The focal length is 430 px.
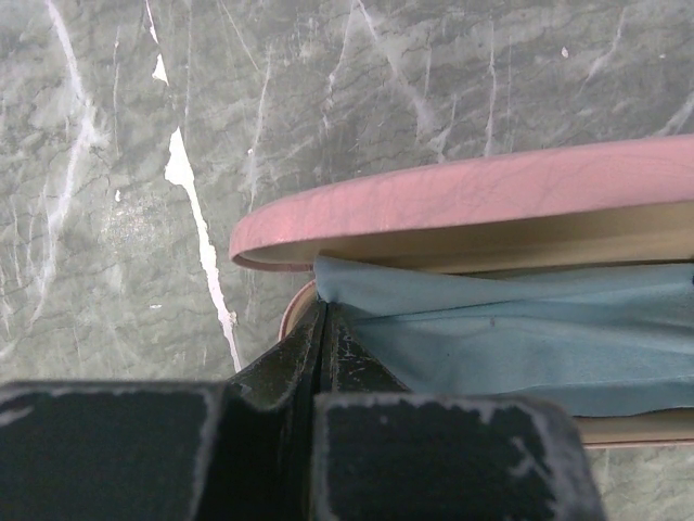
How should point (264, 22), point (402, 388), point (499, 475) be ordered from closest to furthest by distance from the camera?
point (499, 475), point (402, 388), point (264, 22)

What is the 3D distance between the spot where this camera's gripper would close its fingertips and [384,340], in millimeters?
15

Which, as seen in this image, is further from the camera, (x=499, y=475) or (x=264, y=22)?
(x=264, y=22)

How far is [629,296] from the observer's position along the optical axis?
14.1 centimetres

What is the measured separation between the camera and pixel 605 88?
154mm

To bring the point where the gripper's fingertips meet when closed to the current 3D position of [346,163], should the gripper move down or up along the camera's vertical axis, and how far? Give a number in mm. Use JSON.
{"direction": "up", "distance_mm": 56}

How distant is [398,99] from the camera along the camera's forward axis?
157mm

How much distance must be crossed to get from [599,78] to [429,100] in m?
0.06

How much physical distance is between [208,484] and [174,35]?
17.6 centimetres

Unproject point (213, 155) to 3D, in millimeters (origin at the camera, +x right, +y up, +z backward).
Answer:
(-50, 41, -160)

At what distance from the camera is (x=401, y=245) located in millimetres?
146

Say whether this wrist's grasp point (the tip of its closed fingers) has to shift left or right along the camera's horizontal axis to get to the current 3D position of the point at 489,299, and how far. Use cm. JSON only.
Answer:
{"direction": "right", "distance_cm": 4.8}

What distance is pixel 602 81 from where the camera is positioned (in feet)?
0.51

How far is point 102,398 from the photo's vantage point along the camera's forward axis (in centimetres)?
3.3

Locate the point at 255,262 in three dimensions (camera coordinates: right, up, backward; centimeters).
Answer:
(-3.2, 0.0, -14.9)

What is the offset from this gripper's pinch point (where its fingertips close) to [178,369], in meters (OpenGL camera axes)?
(-0.065, -0.022, -0.012)

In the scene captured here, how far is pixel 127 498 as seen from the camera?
29 millimetres

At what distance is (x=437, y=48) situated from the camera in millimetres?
157

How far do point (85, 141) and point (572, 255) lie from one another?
18.5cm

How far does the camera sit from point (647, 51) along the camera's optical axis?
6.04 inches

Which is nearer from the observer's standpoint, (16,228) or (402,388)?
(402,388)

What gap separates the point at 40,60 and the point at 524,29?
0.18 metres

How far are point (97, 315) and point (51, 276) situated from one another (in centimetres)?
2.4

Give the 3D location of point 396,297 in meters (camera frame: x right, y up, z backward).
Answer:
(0.017, -0.012, -0.147)

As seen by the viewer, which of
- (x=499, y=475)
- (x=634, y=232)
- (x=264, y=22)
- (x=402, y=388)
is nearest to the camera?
(x=499, y=475)

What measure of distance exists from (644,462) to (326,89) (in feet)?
0.59

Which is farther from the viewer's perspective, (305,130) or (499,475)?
(305,130)
